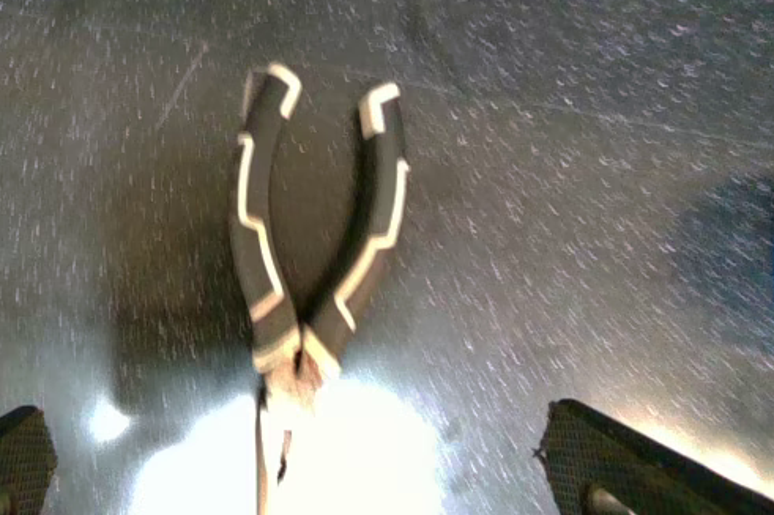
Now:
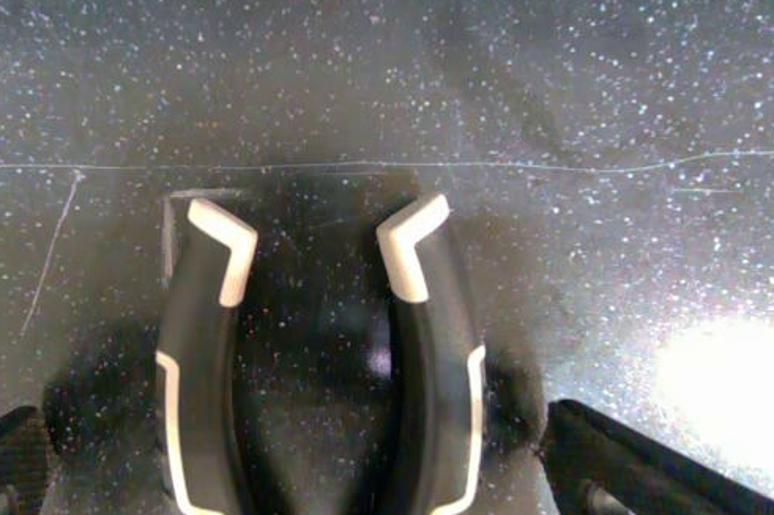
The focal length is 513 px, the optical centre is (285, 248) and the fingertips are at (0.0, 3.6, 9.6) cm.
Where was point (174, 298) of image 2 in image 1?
[255, 107]
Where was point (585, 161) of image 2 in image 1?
[473, 95]
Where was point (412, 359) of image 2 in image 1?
[370, 166]
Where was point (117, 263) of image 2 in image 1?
[217, 100]
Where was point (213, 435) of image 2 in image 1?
[265, 184]
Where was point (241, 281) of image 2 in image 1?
[292, 106]
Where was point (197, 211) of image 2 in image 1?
[274, 68]
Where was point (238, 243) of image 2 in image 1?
[293, 84]
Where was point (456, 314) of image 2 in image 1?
[395, 143]
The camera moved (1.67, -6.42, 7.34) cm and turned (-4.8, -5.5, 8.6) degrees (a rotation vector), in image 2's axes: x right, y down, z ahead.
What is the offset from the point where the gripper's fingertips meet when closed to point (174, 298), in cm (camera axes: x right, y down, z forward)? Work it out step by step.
In image 1: (255, 107)
Lens distortion: small
Corrected for the turn = (255, 107) rotated by (4.8, 5.5, -8.6) degrees = (279, 63)
Shift in y = 63 - 298 = -235 px
Pixels from centre = 63 - 248 = -185 px
Depth = (focal length · move down - pixels from centre · move ahead) / shift = (513 · (-6.42) - (-185) · 7.34) / (-235) = (-3293.46 - (-1357.9)) / (-235) = -1935.56 / (-235) = 8.2 cm
Right of the camera = (x - centre x) · depth / focal length = (174 - 285) · 8.2 / 513 = -1.8 cm
Down from the camera = (y - centre y) · depth / focal length = (298 - 248) · 8.2 / 513 = 0.8 cm
Offset = (right, down, depth) - fingertips = (-1.8, 0.8, 8.2) - (0.0, 3.6, 9.6) = (-1.8, -2.8, -1.4) cm
Between the fingers? no
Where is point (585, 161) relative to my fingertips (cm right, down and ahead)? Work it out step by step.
In image 1: (473, 95)
Lens distortion: small
Corrected for the turn = (473, 95) rotated by (4.8, 5.5, -8.6) degrees = (507, 7)
Shift in y = 7 - 161 = -154 px
Pixels from centre = 7 - 248 = -241 px
Depth = (focal length · move down - pixels from centre · move ahead) / shift = (513 · (-6.42) - (-241) · 7.34) / (-154) = (-3293.46 - (-1768.94)) / (-154) = -1524.52 / (-154) = 9.9 cm
Right of the camera = (x - centre x) · depth / focal length = (585 - 285) · 9.9 / 513 = 5.8 cm
Down from the camera = (y - centre y) · depth / focal length = (161 - 248) · 9.9 / 513 = -1.7 cm
Offset = (right, down, depth) - fingertips = (5.8, -1.7, 9.9) - (0.0, 3.6, 9.6) = (5.8, -5.3, 0.3) cm
Between the fingers? no
